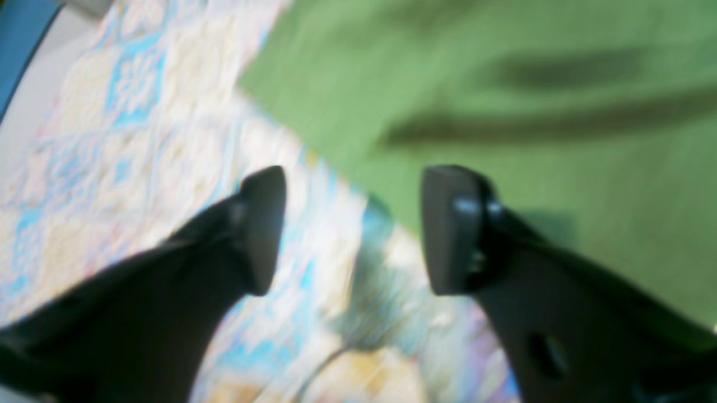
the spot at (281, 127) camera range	23.2 cm
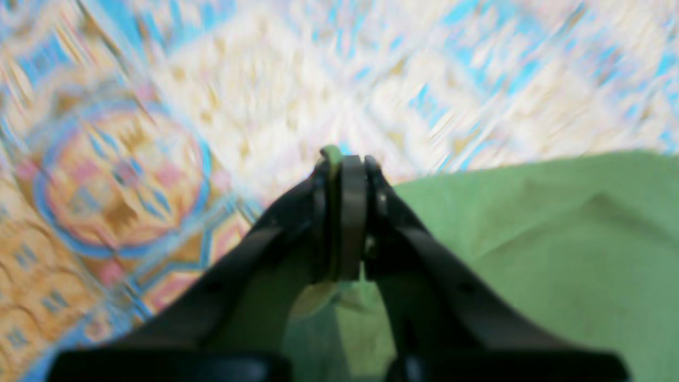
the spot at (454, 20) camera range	23.8 cm
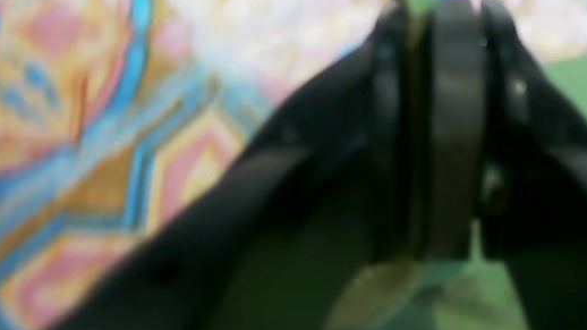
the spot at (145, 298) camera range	6.7 cm
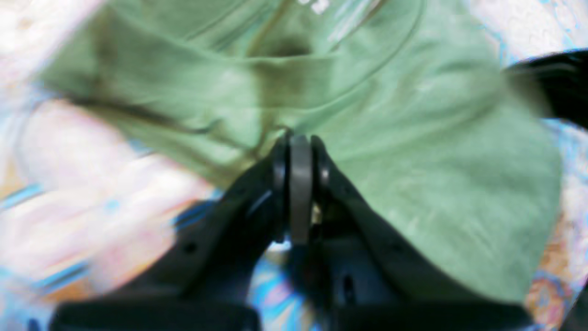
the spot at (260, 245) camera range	9.0 cm
